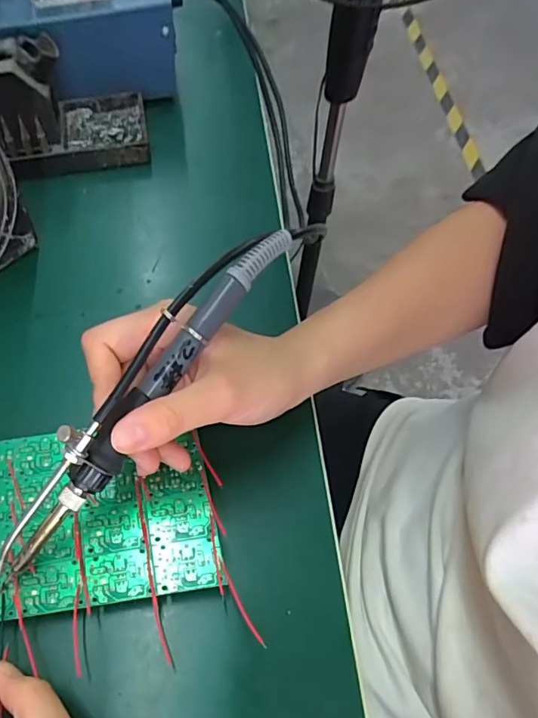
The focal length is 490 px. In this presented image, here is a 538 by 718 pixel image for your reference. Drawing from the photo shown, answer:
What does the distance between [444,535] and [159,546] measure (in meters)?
0.21

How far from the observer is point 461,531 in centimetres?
33.2

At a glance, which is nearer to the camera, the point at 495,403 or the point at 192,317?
the point at 192,317

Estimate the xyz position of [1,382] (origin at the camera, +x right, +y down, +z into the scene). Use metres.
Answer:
(-0.173, 0.016, 0.295)

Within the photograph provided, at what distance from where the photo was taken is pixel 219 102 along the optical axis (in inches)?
19.34

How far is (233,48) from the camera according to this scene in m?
0.53

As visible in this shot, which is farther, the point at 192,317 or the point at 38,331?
the point at 38,331

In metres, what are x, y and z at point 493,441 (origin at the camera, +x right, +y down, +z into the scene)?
(0.125, 0.055, 0.311)

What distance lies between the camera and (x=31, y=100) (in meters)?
0.39

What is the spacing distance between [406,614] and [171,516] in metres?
0.20

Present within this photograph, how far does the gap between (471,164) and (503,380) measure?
5.554 ft

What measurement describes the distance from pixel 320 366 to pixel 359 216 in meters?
1.46

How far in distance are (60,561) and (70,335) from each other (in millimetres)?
162

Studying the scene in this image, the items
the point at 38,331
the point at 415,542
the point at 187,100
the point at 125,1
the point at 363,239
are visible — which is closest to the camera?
the point at 38,331

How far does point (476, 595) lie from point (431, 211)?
1.56 m

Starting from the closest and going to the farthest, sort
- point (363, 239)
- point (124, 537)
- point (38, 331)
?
point (124, 537)
point (38, 331)
point (363, 239)

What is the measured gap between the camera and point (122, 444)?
206 mm

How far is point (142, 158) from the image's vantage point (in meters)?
0.44

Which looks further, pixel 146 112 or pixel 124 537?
pixel 146 112

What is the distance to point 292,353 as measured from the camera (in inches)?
10.30

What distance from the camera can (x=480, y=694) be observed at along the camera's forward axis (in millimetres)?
269

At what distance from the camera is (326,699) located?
21.1 cm

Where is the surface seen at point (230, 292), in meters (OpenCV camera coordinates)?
(-0.020, -0.025, 0.231)
